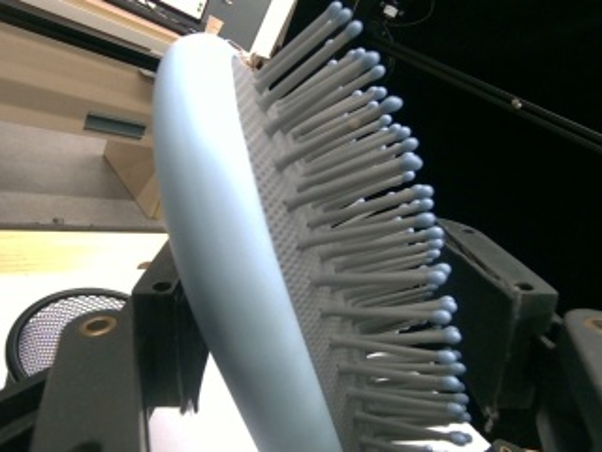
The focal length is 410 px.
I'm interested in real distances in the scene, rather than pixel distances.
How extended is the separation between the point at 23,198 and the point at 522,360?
1.712m

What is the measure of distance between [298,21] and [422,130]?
526 millimetres

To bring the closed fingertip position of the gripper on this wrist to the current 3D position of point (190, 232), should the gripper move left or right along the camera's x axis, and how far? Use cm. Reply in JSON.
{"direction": "left", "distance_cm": 2.0}

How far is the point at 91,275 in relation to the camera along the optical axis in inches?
15.52

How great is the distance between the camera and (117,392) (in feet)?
0.175

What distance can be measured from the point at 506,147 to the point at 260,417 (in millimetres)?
1223

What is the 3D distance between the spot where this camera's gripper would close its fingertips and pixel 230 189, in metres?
0.057

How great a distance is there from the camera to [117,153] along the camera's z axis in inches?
75.23

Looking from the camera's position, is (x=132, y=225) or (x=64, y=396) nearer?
(x=64, y=396)

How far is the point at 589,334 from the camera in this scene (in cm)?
6.8

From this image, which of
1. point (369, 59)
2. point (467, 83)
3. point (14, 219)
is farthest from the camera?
point (14, 219)

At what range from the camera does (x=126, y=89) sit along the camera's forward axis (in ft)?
4.395

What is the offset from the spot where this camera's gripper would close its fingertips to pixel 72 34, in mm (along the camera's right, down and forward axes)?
(-512, -433, 762)

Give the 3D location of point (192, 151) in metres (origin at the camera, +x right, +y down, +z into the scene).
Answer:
(-0.016, -0.011, 0.060)

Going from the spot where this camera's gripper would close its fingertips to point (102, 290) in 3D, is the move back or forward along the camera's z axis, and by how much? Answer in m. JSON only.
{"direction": "forward", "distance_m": 0.132}

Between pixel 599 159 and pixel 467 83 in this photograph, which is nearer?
pixel 599 159

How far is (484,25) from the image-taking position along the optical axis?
119.8 centimetres

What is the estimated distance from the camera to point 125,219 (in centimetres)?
162.6

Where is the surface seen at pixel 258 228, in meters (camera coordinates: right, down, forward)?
(-0.007, 0.000, 0.062)

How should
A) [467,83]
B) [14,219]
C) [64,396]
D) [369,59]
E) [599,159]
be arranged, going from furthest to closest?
[14,219]
[467,83]
[599,159]
[369,59]
[64,396]

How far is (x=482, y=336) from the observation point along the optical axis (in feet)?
0.292

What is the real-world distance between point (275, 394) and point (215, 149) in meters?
0.039

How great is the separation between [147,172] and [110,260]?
138.0 centimetres

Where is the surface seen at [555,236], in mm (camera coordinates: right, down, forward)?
(632, 26, 1045)

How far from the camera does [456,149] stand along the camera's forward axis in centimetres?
123.1

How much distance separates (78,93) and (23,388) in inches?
56.65

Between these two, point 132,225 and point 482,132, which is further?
point 132,225
